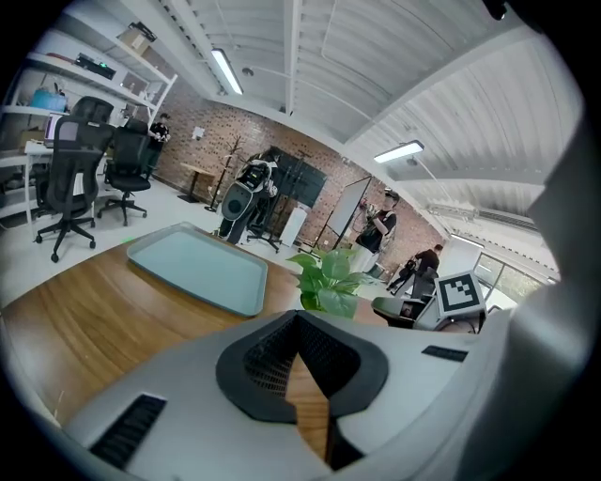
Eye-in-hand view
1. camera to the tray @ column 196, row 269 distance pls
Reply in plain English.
In camera coordinates, the tray @ column 196, row 269 has a depth of 30.6cm.
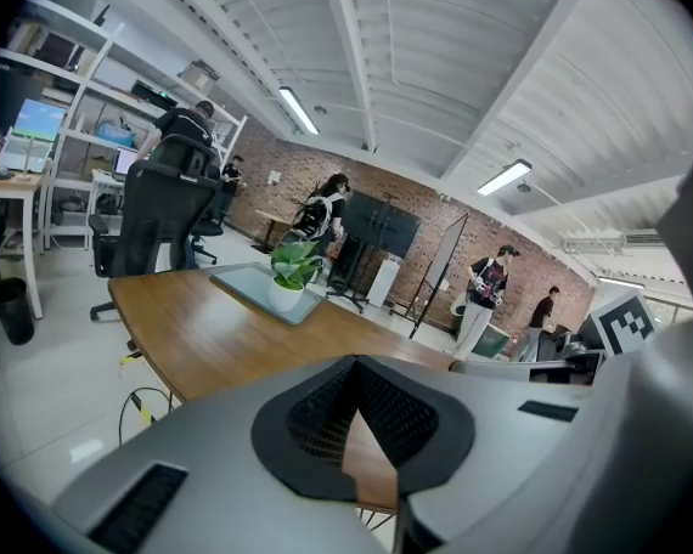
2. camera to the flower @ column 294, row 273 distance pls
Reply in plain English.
In camera coordinates, the flower @ column 294, row 273 has a depth of 50.9cm.
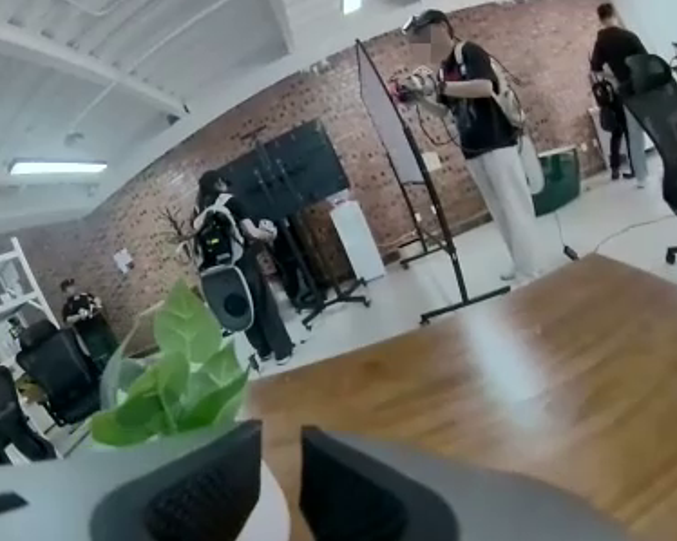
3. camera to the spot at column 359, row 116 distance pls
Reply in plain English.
In camera coordinates, the spot at column 359, row 116 has a depth of 293.3cm.
